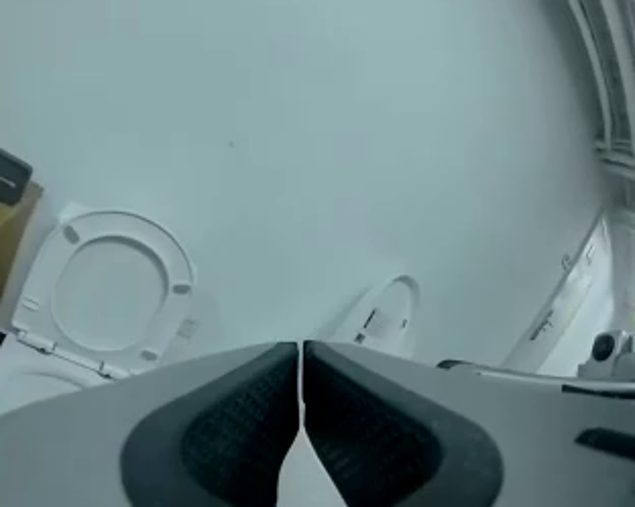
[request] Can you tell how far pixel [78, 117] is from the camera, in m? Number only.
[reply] 0.63
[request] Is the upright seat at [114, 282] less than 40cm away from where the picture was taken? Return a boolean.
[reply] False
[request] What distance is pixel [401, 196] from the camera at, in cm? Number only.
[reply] 117
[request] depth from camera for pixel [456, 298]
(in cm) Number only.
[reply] 163
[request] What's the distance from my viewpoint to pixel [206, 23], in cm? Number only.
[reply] 65
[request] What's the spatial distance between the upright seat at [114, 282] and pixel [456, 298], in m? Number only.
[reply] 1.58
